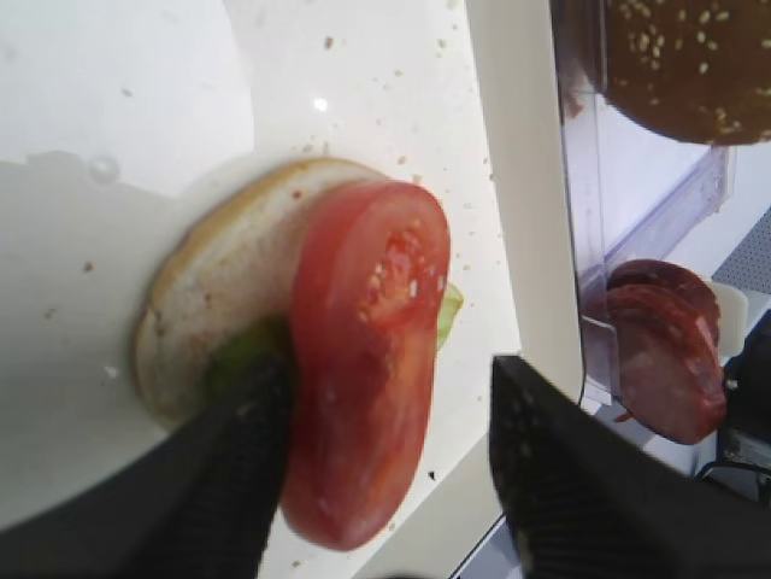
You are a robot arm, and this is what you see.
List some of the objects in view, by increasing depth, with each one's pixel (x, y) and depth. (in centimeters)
white tray: [123, 122]; 12.2 cm
sesame burger bun: [235, 269]; 13.6 cm
green lettuce leaf: [270, 338]; 14.5 cm
sesame burger bun: [695, 71]; 16.7 cm
red meat slice: [670, 379]; 23.3 cm
red meat slice: [682, 281]; 25.2 cm
clear plastic container: [634, 191]; 28.9 cm

